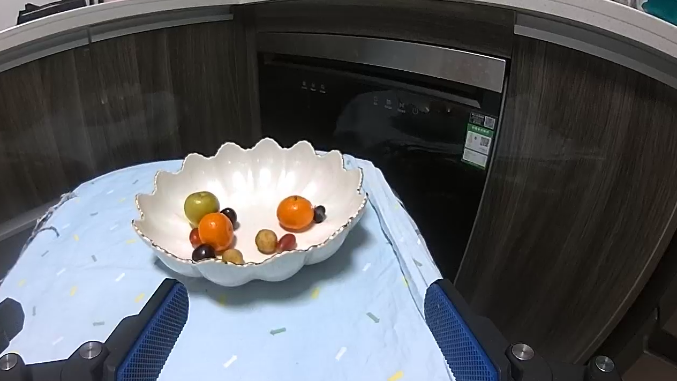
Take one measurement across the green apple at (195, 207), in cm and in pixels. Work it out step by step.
Actual size ≈ 4.6 cm
Edges: (185, 215), (214, 195)
Size in the image = √((214 − 185)² + (215 − 195)²) = 35 px
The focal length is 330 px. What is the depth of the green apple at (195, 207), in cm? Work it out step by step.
Depth = focal length × actual size / size in the image = 330 × 4.6 / 35 = 43.4 cm
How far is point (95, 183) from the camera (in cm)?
53.8
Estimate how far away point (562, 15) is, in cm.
26.2
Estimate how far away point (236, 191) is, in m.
0.488
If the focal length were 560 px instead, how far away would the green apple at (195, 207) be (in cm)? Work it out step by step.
Depth = focal length × actual size / size in the image = 560 × 4.6 / 35 = 73.6 cm
